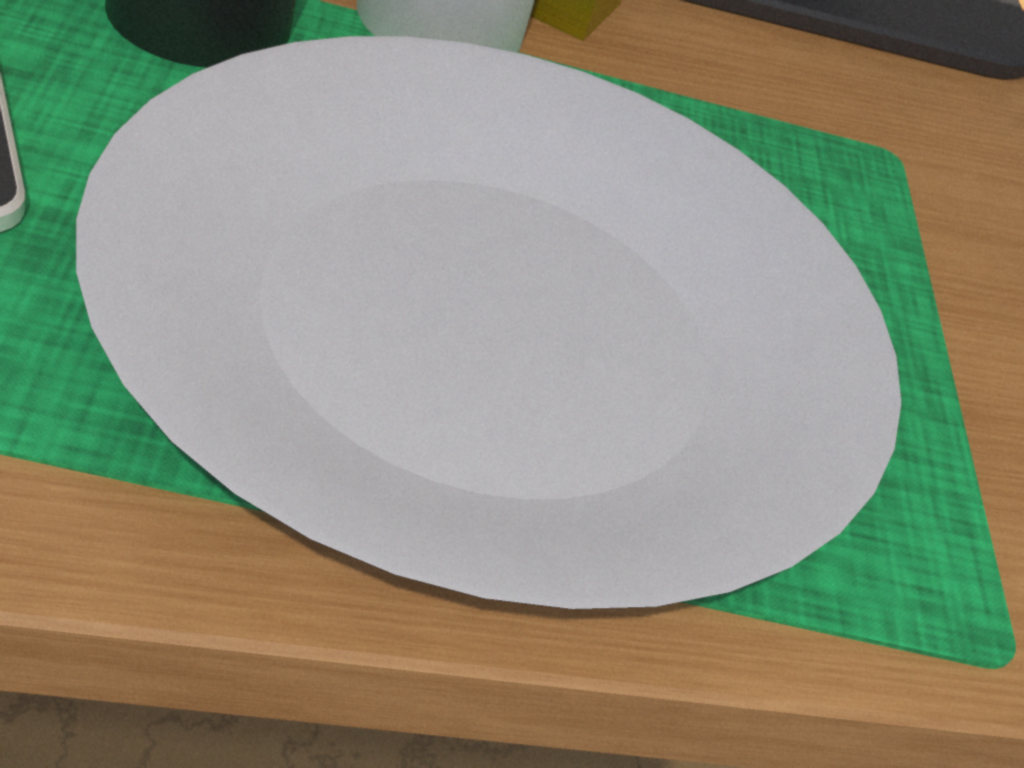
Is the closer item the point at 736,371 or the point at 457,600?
the point at 457,600

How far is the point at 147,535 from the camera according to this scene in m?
0.316

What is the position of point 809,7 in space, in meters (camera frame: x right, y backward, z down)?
(0.118, -0.564, -0.150)

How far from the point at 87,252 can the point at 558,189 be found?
15.4 centimetres

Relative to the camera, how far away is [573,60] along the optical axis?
1.671 ft

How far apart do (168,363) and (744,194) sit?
19.2cm

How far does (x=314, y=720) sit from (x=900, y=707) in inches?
5.39

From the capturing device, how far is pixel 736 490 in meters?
0.353

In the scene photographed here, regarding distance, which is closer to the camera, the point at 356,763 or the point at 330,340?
the point at 330,340

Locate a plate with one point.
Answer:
(487, 322)

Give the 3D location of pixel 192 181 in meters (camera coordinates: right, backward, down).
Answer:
(-0.086, -0.382, -0.054)

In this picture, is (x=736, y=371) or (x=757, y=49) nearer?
(x=736, y=371)

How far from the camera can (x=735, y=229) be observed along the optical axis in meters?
0.429

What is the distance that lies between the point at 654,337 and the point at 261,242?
4.41 inches

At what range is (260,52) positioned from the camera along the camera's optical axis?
1.368ft

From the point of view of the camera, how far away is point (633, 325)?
402mm

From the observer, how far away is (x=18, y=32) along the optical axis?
0.435 meters

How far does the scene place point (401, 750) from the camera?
105.7 cm
